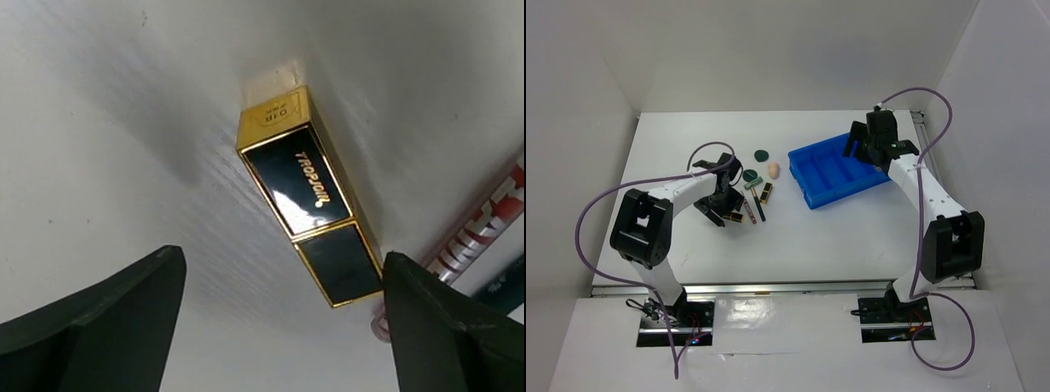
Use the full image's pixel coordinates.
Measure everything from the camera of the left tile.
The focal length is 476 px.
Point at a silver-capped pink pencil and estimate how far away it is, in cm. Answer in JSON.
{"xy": [517, 196], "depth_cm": 15.3}
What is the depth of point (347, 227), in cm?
14.7
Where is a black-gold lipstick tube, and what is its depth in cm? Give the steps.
Position in the image: (311, 196)
Edges: (275, 215), (347, 183)
Span in pixels = √((347 − 275)² + (215 − 183)²) = 79 px
True span ≈ 2.3 cm
Depth = focal length × true span / span in pixels = 476 × 2.3 / 79 = 13.9 cm
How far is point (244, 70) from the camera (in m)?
0.137
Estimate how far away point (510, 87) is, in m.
0.143
